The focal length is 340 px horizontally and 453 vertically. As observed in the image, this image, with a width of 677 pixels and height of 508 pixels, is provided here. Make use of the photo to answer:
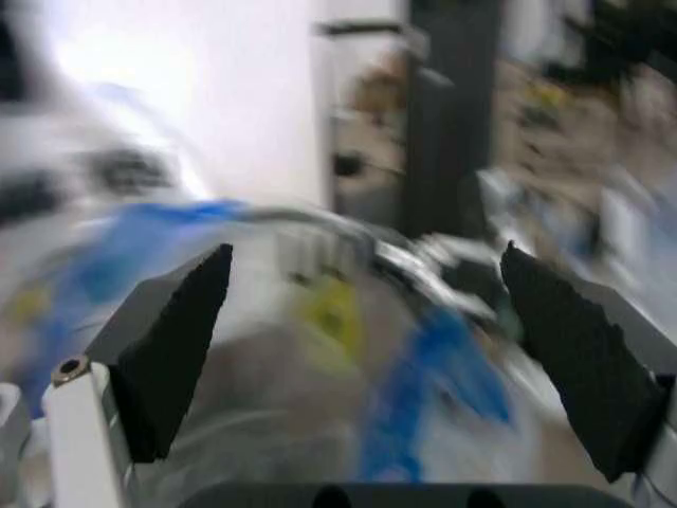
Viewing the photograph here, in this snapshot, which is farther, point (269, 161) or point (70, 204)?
point (269, 161)

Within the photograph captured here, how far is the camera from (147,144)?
0.379 meters

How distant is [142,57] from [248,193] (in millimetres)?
218

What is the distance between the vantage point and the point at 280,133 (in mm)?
638

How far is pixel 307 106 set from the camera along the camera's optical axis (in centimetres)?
69.3

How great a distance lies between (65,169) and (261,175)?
0.302 metres

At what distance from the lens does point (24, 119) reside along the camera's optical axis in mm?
332

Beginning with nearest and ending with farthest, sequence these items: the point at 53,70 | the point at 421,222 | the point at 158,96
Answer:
the point at 53,70 < the point at 158,96 < the point at 421,222

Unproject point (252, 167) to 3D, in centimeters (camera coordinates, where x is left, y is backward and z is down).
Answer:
(14.4, -59.1, -11.2)

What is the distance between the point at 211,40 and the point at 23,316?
34.4 cm

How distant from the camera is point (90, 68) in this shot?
0.377 metres

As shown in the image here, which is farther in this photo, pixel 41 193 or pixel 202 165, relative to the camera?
pixel 202 165

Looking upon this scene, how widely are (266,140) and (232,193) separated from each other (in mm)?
100

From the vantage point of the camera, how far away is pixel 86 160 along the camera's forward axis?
1.162 feet

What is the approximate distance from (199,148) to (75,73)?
0.160m

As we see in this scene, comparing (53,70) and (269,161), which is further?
(269,161)

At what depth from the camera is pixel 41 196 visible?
34.9 centimetres

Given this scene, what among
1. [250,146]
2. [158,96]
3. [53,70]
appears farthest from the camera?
[250,146]

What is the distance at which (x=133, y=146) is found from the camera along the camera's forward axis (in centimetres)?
36.9

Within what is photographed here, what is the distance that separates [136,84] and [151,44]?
4.4cm

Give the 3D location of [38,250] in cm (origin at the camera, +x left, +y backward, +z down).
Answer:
(30.9, -35.4, -0.4)

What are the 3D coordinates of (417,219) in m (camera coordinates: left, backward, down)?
(-0.192, -0.820, -0.063)

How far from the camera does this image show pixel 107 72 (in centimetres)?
39.1
